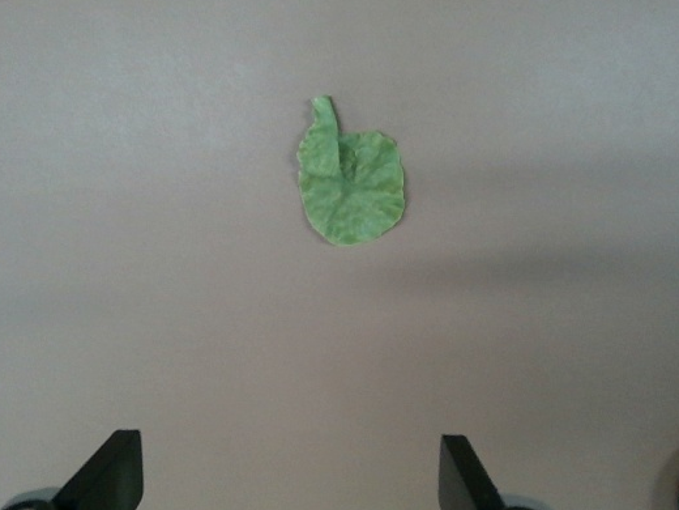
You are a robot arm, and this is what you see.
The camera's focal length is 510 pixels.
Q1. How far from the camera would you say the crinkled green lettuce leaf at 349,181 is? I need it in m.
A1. 0.510 meters

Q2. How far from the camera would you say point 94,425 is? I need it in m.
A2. 0.578 meters

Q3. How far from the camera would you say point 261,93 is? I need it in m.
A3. 0.494 meters

